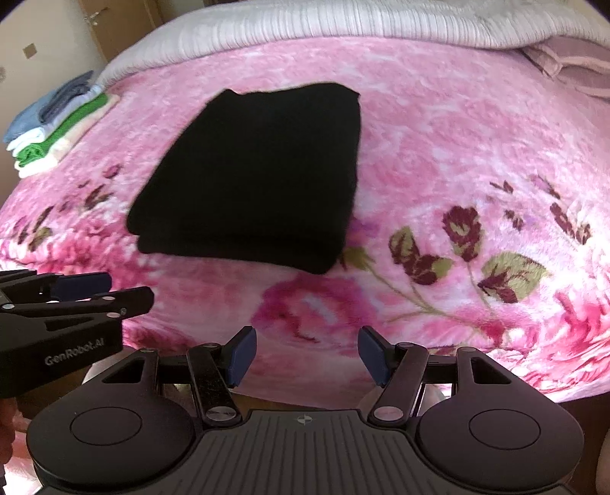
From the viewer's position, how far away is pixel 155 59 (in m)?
0.702

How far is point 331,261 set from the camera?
0.718 feet

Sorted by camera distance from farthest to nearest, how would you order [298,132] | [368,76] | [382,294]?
[368,76], [298,132], [382,294]

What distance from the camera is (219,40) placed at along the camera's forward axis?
0.655 meters

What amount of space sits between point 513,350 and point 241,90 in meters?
0.592

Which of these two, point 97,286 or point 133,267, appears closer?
point 97,286

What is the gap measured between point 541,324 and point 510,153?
0.239m

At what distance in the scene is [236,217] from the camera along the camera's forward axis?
0.212 m

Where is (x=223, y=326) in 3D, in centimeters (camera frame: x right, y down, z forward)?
(-6.6, 5.0, 21.9)

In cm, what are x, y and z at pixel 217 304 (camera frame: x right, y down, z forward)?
(-7.3, 3.3, 22.8)

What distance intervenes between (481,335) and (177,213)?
266 mm

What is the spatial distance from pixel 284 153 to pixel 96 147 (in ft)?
1.673

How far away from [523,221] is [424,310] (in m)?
0.155

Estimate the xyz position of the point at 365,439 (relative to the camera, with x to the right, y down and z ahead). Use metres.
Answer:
(0.012, 0.036, 0.049)

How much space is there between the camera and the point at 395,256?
22.6 centimetres

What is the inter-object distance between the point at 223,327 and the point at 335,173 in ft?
0.505

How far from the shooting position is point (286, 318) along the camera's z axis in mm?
215

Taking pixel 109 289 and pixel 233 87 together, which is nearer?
pixel 109 289

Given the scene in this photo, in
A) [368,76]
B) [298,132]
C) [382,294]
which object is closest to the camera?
[382,294]

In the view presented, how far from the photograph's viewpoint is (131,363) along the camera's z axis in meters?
0.075

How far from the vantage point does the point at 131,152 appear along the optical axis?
1.300ft

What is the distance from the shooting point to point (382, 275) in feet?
0.721

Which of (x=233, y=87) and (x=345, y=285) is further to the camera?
(x=233, y=87)
